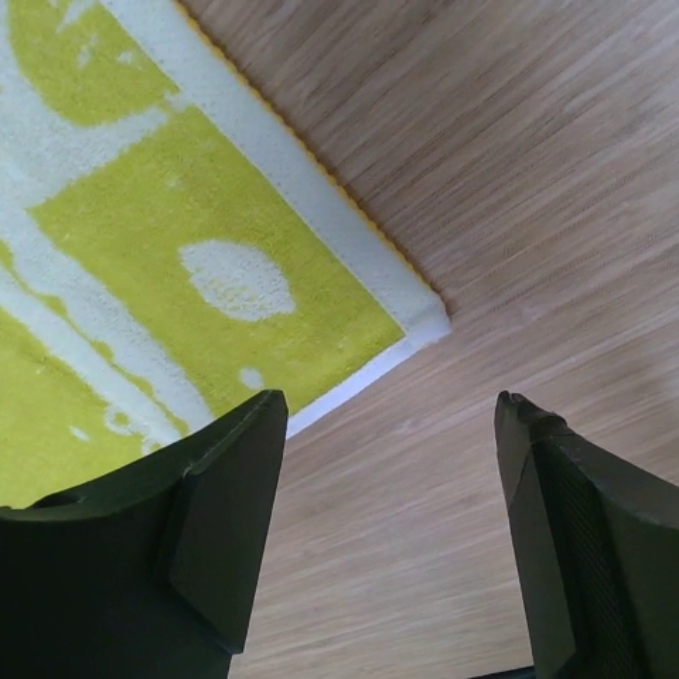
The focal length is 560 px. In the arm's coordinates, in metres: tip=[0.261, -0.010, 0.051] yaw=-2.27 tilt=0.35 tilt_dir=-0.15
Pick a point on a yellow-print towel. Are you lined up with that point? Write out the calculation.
Yellow-print towel: at (156, 260)
Spot straight below the gripper: (414, 325)
Offset right in the image ≈ -0.087 m
Offset up in the image ≈ 0.017 m
Image right, in the arm's axes = (cos(yaw), sin(yaw)) = (cos(-2.27), sin(-2.27)) = (-0.644, -0.765)
Image up, in the arm's axes = (-sin(yaw), cos(yaw)) = (0.765, -0.644)
Move = offset right · image right + offset up · image up = -0.087 · (-0.644, -0.765) + 0.017 · (0.765, -0.644) = (0.069, 0.056) m
Target = tip + move = (0.261, -0.010) + (0.069, 0.056) = (0.330, 0.046) m
Length of the move = √(0.069² + 0.056²) = 0.089 m
Lined up (within 0.02 m)? 0.089 ≥ 0.02, so no
